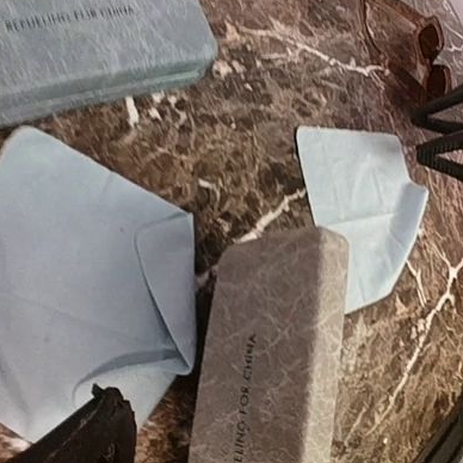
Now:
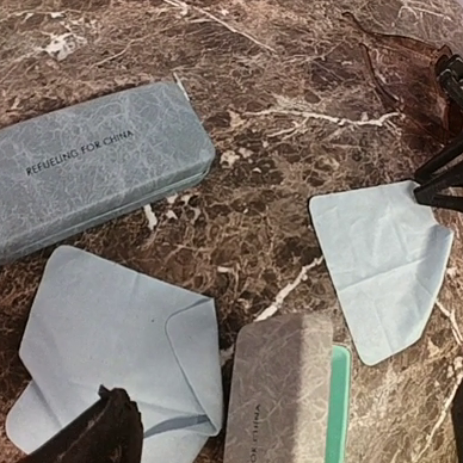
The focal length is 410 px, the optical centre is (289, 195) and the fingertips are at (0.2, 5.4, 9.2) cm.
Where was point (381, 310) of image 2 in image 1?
[356, 256]
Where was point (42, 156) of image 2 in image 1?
[27, 13]
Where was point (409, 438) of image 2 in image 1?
[374, 397]
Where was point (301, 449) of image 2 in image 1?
[315, 386]
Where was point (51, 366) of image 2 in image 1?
out of view
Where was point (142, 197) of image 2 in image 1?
[131, 83]
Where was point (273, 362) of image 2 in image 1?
[278, 283]
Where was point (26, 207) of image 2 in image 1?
out of view
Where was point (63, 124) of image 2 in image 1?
out of view
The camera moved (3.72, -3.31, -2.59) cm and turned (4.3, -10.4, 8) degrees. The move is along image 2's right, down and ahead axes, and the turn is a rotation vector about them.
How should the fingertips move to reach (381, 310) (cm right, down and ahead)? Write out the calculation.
In image 1: (356, 256)
Lens distortion: small
Without the rotation = (356, 256) rotated by (-4.3, 10.4, -8) degrees = (448, 276)
Disparity in x = 448 − 381 = 67 px
Pixels from centre = 448 − 289 = 159 px
Depth = (focal length × move right − pixels from centre × move ahead) ÷ disparity = (410 × 3.72 − 159 × (-2.59)) ÷ 67 = (1525.2 − (-411.81)) ÷ 67 = 1937.01 ÷ 67 = 28.9 cm
Right of the camera ≈ 6.8 cm
Down from the camera ≈ 8.5 cm
From the fingertips = (right, down, depth) − fingertips = (6.8, 8.5, 28.9) − (0.2, 5.4, 9.2) = (6.6, 3.1, 19.7) cm
Is that point where the fingertips would close? no
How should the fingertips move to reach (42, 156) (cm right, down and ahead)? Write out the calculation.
In image 1: (27, 13)
Lens distortion: too large to triangulate
Depth ≈ 19.4 cm
Right of the camera ≈ -13.4 cm
Down from the camera ≈ -2.1 cm
From the fingertips = (right, down, depth) − fingertips = (-13.4, -2.1, 19.4) − (0.2, 5.4, 9.2) = (-13.6, -7.5, 10.2) cm
Is that point where the fingertips would close? no
